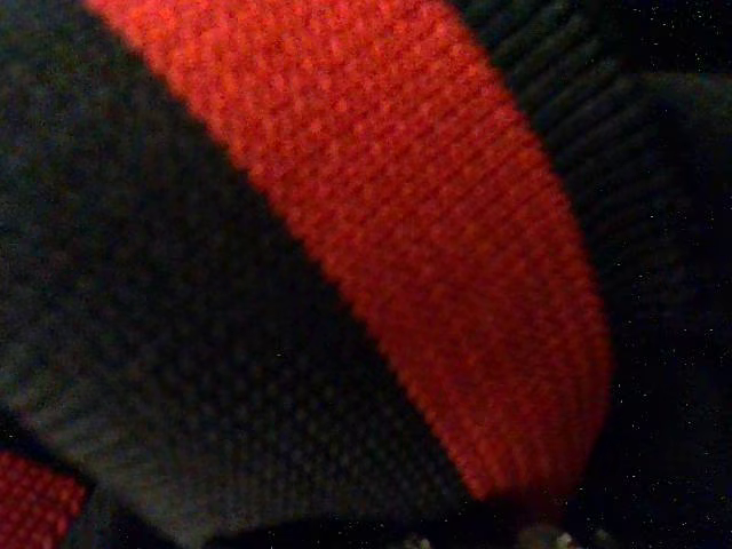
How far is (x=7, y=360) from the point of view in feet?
0.168

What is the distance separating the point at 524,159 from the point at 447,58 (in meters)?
0.016

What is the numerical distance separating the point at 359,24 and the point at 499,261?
34mm

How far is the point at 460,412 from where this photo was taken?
6.4 centimetres

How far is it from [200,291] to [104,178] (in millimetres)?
16

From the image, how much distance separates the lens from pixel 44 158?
0.159ft

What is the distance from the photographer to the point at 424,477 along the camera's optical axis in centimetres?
6.5

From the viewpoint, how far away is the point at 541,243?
6.1cm

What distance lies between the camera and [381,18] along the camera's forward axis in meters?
0.054

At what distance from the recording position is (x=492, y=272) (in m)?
0.060

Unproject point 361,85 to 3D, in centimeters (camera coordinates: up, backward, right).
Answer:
(2.2, -5.4, 0.0)

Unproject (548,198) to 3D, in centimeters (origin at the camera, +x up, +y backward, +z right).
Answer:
(0.9, -6.0, 2.4)

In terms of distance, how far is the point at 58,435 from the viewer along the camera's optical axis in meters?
0.053

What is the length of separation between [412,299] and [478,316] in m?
0.010

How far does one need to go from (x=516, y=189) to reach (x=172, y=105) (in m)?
0.042

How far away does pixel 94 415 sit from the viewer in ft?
0.170

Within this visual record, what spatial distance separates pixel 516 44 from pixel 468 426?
5.1 cm

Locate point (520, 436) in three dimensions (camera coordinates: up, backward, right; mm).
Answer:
(-24, -68, 23)
